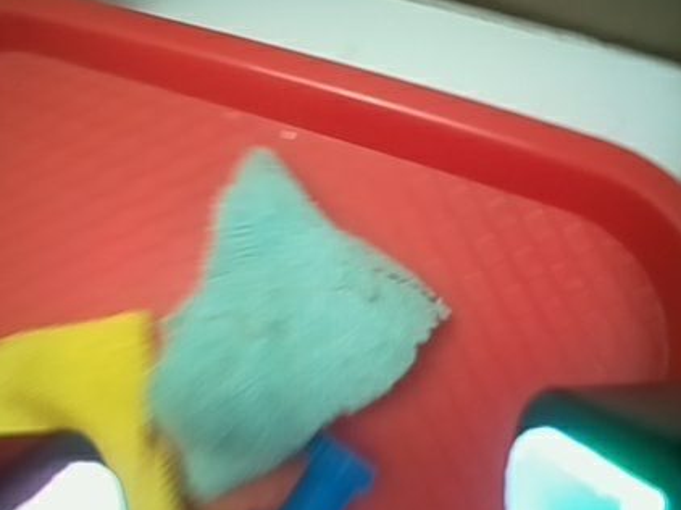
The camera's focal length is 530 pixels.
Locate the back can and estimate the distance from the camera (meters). I'd need a view that shows the back can, and this one doesn't.
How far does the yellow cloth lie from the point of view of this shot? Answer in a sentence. Measured from the camera, the yellow cloth is 0.149 m away.
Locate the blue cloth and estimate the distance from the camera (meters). (292, 326), 0.125 m
